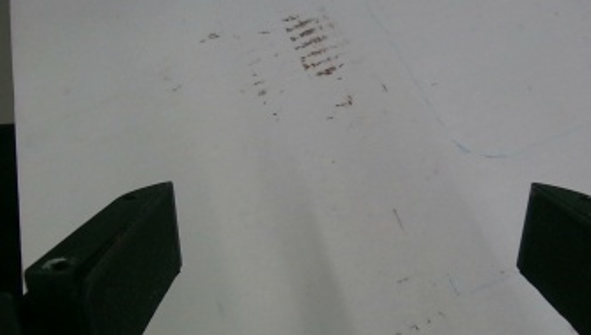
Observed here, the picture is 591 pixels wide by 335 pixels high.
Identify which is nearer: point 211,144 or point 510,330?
point 510,330

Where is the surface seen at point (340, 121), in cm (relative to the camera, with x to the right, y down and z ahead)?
(3.4, -3.4, 28.6)

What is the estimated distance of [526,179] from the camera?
0.257 metres

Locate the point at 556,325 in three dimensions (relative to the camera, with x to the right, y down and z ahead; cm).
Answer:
(15.3, 9.2, 21.5)

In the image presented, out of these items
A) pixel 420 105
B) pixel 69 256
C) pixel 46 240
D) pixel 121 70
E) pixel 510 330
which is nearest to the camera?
pixel 69 256

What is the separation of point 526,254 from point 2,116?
4.447 feet

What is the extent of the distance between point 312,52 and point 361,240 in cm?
16.1

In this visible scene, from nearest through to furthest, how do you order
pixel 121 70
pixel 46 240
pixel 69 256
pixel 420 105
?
pixel 69 256 → pixel 46 240 → pixel 420 105 → pixel 121 70

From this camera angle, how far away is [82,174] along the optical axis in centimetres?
27.6

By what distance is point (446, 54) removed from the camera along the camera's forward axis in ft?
1.020

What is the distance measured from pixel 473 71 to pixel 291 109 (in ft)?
0.488

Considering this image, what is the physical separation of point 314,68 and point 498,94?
144mm

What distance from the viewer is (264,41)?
0.325 metres

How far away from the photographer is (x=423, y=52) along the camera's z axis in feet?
1.025

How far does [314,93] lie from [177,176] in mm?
119

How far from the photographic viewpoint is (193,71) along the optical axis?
314 mm

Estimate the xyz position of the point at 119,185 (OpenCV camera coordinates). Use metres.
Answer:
(-0.122, 0.012, 0.271)

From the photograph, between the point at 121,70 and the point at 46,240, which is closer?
the point at 46,240

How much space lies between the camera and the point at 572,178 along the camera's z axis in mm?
256

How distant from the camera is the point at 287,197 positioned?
26.0 centimetres

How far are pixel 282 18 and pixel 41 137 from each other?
0.211 metres

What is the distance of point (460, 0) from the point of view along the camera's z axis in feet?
1.108

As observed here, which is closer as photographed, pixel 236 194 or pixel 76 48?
pixel 236 194
